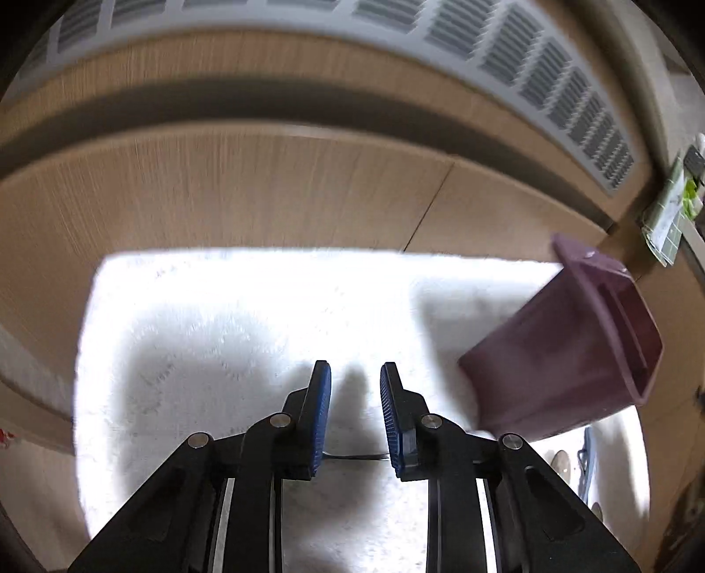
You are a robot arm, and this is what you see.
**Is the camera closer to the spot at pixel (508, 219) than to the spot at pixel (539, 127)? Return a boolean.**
False

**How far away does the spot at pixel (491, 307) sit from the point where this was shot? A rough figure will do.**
Roughly 9 inches.

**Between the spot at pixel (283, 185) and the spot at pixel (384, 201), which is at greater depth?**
The spot at pixel (384, 201), by depth.

